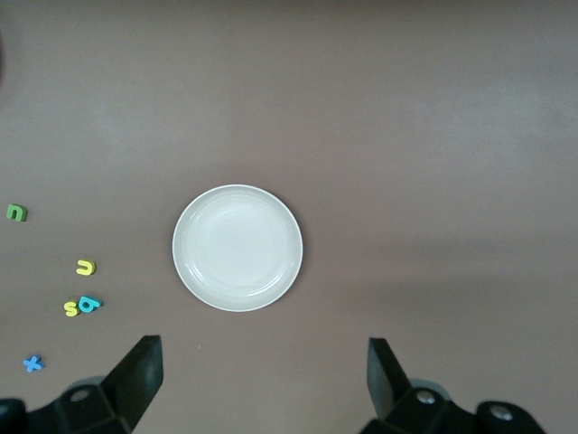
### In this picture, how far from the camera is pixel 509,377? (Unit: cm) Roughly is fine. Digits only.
59

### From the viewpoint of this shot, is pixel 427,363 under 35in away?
yes

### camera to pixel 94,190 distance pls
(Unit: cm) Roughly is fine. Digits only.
55

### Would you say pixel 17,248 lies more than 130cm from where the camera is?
no

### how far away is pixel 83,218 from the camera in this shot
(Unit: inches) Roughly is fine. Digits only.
22

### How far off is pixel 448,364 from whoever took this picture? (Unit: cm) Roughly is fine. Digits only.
58

